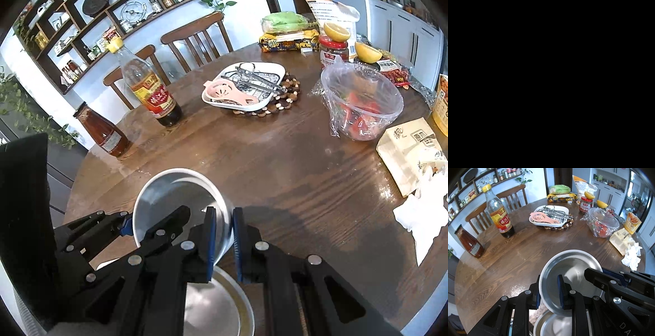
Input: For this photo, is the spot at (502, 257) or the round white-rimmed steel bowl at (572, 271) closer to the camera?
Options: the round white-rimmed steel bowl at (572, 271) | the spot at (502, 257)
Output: the round white-rimmed steel bowl at (572, 271)
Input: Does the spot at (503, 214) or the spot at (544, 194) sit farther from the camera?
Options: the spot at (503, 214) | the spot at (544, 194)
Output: the spot at (544, 194)
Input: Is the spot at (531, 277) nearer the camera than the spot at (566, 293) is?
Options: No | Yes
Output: No
